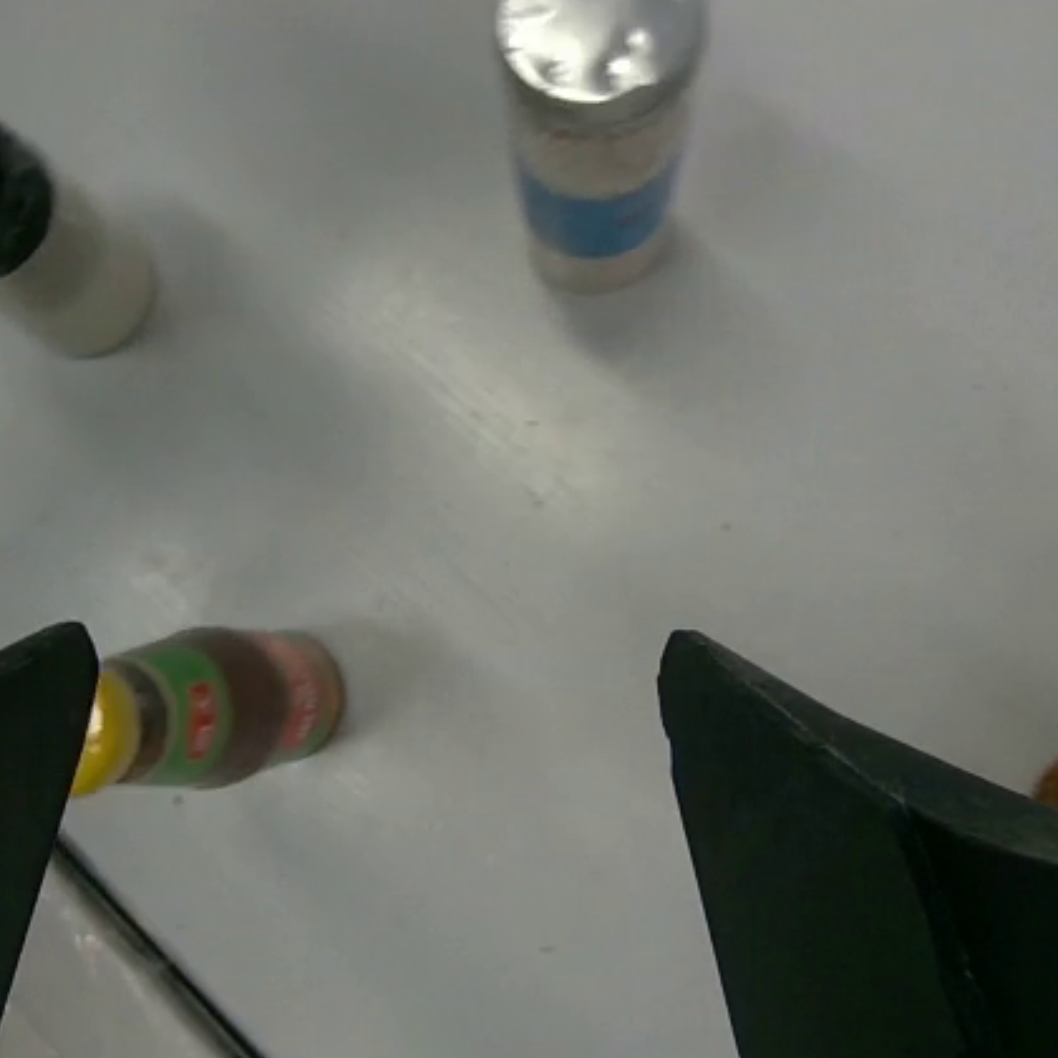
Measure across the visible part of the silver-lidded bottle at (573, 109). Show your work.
True size: about 5.3 cm
Endpoints: (510, 109), (691, 109)
Size in pixels = 691 - 510 = 181 px
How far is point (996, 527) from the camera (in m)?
0.368
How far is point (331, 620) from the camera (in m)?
0.410
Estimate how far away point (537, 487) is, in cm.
40.0
